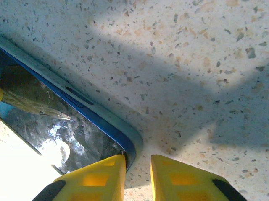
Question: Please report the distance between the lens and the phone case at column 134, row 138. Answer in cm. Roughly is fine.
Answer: 10 cm or so.

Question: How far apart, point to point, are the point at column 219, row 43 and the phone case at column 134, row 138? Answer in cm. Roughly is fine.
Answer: roughly 7 cm

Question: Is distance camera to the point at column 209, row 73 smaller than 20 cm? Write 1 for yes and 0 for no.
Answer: 1

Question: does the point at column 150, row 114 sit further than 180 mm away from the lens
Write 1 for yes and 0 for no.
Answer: 0

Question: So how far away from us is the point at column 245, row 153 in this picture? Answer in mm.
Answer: Depth: 82 mm.

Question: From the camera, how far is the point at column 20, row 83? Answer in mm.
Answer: Estimated at 123 mm.

